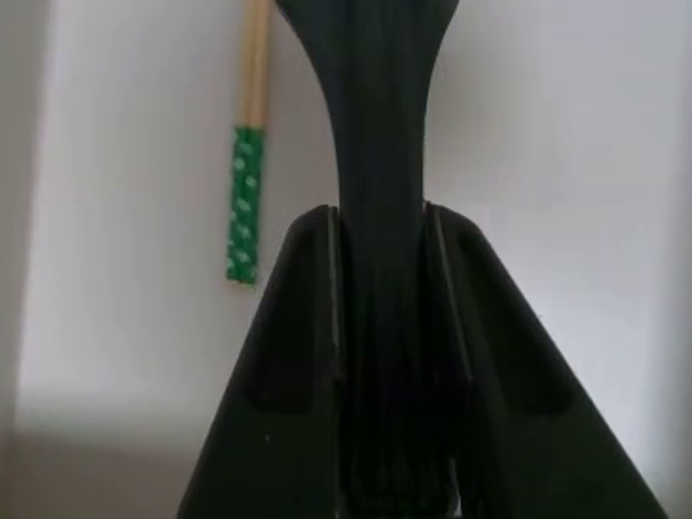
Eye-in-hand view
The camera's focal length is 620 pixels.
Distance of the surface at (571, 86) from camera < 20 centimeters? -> Nope
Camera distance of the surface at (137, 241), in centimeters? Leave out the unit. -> 29.1
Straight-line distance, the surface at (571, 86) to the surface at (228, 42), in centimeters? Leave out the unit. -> 15.4
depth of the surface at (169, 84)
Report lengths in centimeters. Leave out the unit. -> 28.2
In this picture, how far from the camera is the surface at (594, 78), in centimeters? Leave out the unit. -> 26.8
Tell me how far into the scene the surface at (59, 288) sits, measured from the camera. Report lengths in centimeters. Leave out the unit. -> 30.0
